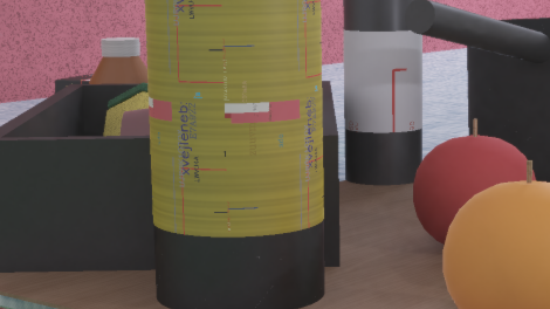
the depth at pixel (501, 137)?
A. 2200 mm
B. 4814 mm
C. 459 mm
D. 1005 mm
D. 1005 mm
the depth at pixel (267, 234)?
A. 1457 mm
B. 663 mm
B. 663 mm
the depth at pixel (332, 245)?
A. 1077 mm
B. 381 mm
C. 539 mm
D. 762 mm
D. 762 mm
